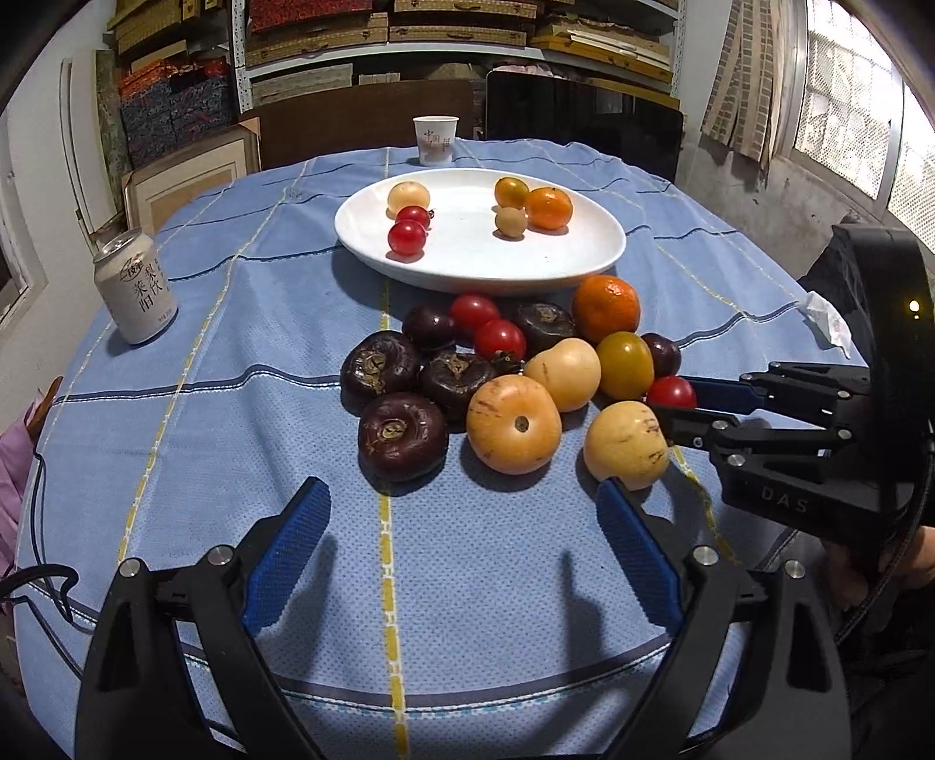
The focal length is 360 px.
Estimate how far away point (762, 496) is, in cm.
9.0
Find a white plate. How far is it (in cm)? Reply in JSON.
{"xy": [462, 259], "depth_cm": 27.7}
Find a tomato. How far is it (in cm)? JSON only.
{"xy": [472, 312], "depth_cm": 21.0}
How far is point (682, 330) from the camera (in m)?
0.242
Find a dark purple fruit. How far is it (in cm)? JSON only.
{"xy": [401, 431], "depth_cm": 15.5}
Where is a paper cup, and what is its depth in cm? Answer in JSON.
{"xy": [433, 130], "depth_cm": 45.5}
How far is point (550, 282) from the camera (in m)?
0.214
